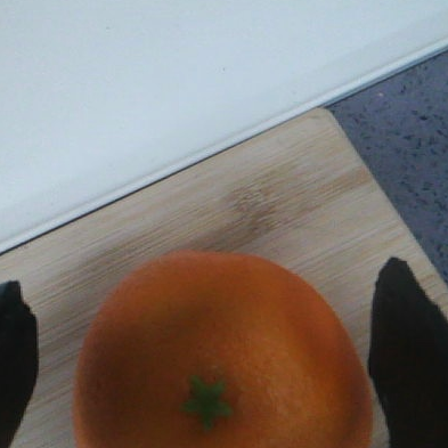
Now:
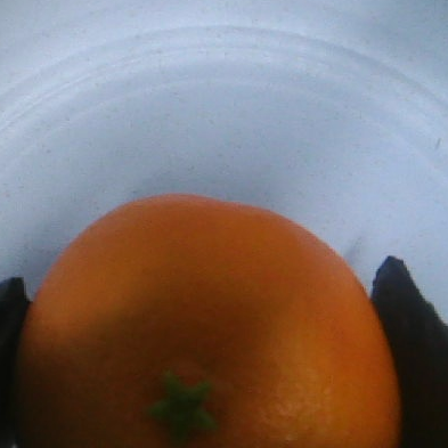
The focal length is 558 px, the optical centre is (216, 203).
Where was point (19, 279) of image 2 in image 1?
on the gripper
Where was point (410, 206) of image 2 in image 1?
out of view
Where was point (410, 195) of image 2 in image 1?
out of view
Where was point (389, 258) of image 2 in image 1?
on the gripper
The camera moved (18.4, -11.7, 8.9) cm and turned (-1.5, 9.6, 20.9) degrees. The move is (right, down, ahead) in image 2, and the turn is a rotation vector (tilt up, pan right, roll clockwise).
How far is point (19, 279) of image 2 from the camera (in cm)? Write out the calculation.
In image 1: it moves with the camera, so can't triangulate
Estimated depth: about 10.4 cm
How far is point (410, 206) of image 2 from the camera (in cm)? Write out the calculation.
In image 1: out of view, so can't triangulate
Estimated depth: about 16.1 cm
